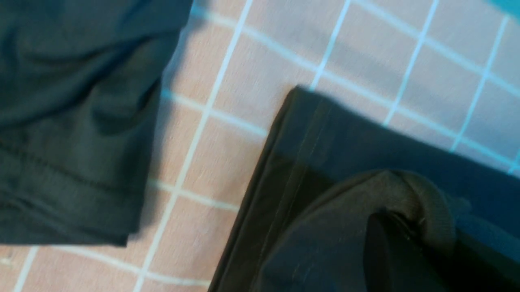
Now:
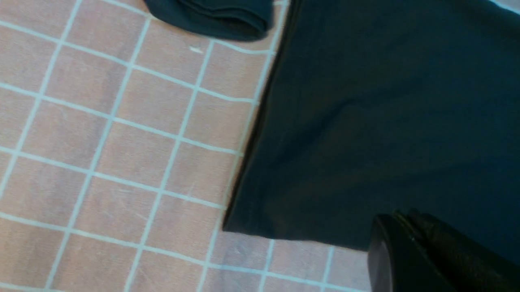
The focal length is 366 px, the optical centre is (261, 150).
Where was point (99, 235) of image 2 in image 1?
out of view
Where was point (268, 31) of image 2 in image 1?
[142, 230]
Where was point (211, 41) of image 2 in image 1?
[36, 251]
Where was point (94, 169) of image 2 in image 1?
out of view
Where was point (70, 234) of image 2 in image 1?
out of view
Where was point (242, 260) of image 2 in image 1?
out of view
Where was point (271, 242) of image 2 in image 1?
out of view
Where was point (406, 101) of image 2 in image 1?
out of view
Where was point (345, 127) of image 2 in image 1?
out of view
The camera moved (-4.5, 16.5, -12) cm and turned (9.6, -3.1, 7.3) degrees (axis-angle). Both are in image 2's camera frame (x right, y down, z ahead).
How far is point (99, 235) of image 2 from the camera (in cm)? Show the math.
In image 1: out of view, so can't triangulate
Depth ≈ 25.0 cm
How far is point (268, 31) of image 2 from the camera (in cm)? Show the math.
In image 1: (142, 230)
Lens distortion: small
With the camera's turn undone = (142, 230) rotated by (-9.6, 3.1, -7.3) degrees = (173, 310)
Parallax in y = 310 - 31 = 279 px
Pixels from centre = 310 - 150 = 160 px
Depth = (focal length * move down - pixels from centre * move ahead) / parallax = (366 * 16.5 - 160 * (-12)) / 279 = (6039 - (-1920)) / 279 = 7959 / 279 = 28.5 cm
